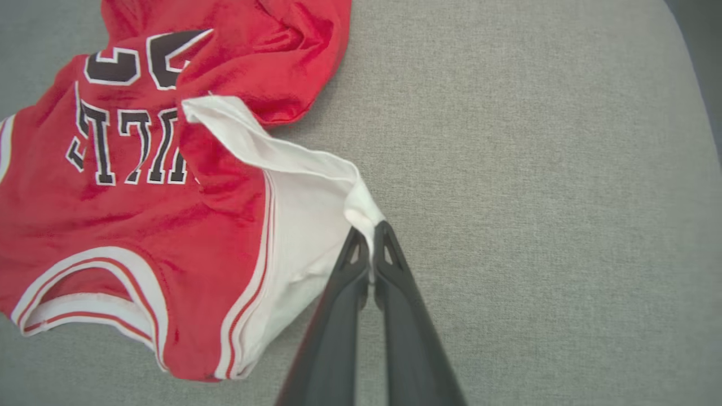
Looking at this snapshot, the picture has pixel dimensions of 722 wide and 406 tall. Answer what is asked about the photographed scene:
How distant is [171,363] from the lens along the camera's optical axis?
0.584 feet

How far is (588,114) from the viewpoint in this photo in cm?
22.0

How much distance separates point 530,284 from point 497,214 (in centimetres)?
5.3

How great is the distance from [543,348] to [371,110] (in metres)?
0.213

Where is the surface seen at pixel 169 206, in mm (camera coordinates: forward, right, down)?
(204, -143, 3)

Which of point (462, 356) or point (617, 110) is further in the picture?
point (617, 110)

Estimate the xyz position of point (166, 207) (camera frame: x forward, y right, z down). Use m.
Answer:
(0.204, -0.145, 0.004)

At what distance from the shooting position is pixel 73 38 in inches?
10.31

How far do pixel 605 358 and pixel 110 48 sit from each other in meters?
0.406

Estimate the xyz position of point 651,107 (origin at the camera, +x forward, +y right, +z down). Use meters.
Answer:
(0.224, 0.249, -0.081)

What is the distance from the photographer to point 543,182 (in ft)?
0.681

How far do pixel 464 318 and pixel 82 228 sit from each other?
29.9cm

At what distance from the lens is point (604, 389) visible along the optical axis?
17.6 centimetres

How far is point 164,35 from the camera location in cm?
18.8

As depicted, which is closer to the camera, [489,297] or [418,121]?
[489,297]

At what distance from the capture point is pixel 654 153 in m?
0.214

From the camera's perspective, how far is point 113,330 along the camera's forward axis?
0.669ft

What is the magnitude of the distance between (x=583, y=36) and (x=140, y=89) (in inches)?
14.77

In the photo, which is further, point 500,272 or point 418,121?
point 418,121

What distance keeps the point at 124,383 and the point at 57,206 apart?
5.88 inches

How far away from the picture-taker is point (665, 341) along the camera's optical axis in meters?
0.181
